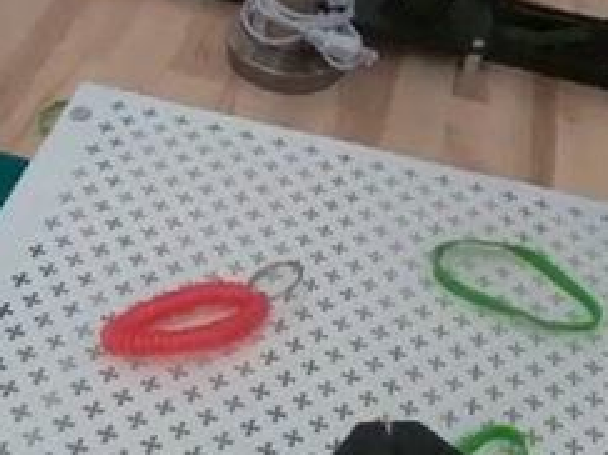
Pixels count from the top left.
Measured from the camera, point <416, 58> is 70 cm away.
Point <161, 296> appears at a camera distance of 32 cm.
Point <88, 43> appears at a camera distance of 66 cm.
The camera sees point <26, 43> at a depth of 65 cm.
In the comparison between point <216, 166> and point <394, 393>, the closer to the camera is point <394, 393>.
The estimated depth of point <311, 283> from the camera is 34 cm.
